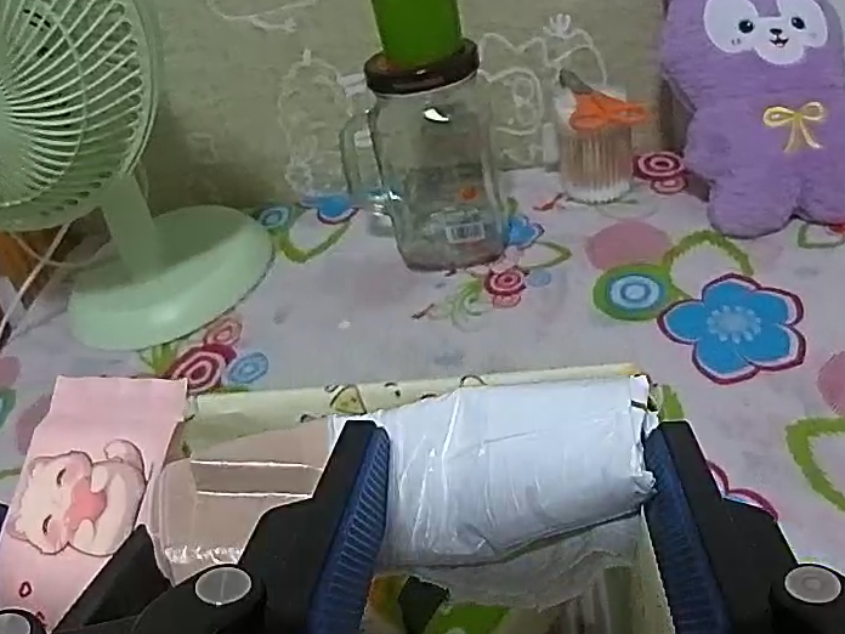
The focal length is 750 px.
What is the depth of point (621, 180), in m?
0.556
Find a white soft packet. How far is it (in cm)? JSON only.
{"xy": [497, 471], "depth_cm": 11.5}
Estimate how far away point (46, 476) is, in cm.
13.1
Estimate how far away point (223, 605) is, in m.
0.073
